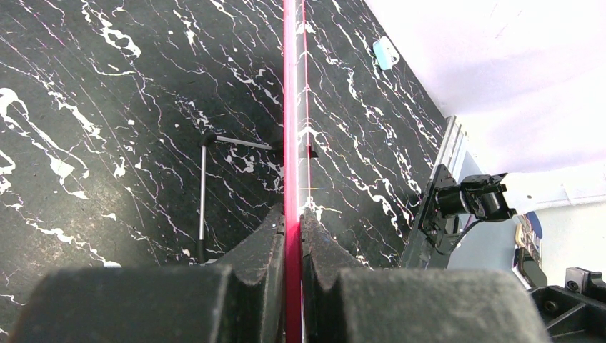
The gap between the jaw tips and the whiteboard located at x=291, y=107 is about 49 mm.
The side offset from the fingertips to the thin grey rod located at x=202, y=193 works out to 108 mm left.
